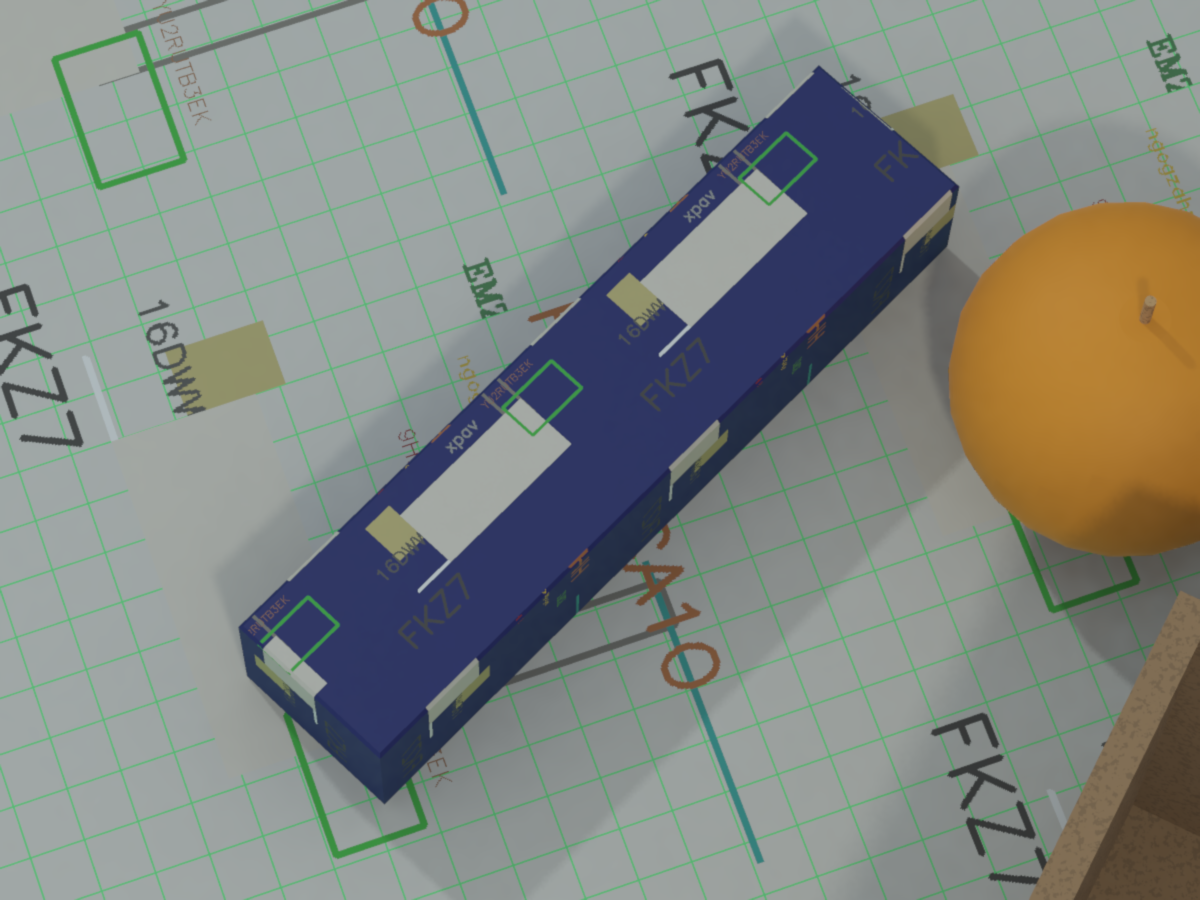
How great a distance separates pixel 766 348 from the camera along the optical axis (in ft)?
3.605

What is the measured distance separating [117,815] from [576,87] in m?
0.203

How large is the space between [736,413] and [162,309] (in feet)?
0.454

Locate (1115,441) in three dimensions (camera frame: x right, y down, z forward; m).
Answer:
(0.110, -0.002, 1.063)

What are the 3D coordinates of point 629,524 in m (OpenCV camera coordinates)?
(0.006, 0.016, 1.094)

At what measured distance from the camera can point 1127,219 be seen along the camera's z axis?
1081mm

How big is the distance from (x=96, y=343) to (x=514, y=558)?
0.121m

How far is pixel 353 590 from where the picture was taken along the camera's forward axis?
1.078 m

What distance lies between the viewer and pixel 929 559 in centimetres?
112.1

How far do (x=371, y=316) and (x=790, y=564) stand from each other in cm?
11.2

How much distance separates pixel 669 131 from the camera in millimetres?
1156

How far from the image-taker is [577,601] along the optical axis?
3.631 ft

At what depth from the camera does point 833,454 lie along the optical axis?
3.705ft

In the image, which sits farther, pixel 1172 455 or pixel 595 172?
pixel 595 172

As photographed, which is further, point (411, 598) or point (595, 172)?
point (595, 172)

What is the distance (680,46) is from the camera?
1164 mm

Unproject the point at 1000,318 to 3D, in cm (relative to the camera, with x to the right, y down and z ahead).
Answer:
(8.6, -2.8, 107.7)

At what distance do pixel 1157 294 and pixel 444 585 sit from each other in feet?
0.543

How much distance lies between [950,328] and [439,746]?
154mm

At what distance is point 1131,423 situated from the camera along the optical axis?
1.062 m
